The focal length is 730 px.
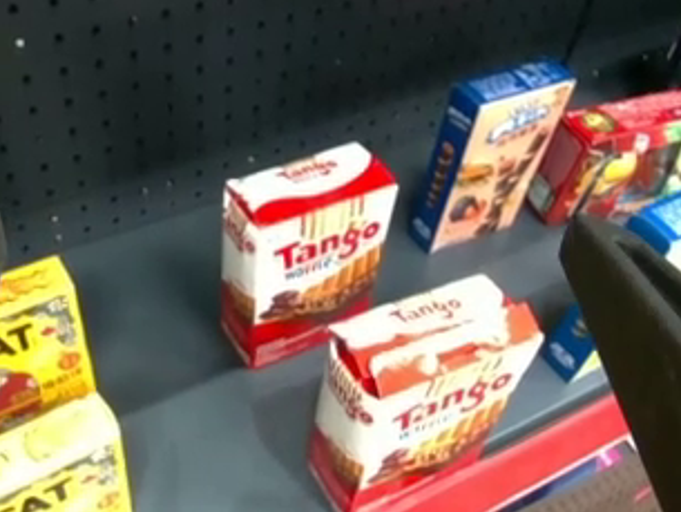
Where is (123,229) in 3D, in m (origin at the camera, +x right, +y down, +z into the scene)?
(-0.173, -0.022, 0.558)

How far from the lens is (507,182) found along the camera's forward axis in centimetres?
57.3

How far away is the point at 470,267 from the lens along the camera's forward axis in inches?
23.19

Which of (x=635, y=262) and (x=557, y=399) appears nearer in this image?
(x=635, y=262)

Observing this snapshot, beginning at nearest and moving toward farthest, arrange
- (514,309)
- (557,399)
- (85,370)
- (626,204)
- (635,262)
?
(635,262) < (514,309) < (85,370) < (557,399) < (626,204)

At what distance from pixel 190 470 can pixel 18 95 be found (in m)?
0.259

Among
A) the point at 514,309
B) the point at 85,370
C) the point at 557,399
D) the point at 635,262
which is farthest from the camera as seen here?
the point at 557,399

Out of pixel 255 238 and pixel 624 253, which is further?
pixel 255 238

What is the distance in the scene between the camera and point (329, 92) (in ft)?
1.919

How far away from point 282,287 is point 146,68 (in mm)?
177

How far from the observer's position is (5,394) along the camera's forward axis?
41.0 centimetres

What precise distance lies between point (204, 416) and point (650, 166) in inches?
16.09

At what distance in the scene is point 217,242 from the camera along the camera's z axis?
1.852 feet

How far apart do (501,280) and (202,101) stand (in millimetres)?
266

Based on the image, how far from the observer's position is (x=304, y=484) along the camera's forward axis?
0.445 meters

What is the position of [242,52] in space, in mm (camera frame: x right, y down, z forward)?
(-72, -145, 511)

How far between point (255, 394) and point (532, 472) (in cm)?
19.0

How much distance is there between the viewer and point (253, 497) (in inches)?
17.06

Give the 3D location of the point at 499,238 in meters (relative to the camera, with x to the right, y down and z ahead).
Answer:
(0.126, -0.015, 0.617)

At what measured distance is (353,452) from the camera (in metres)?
0.374

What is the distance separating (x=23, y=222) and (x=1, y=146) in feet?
0.227

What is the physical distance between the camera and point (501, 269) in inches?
23.36
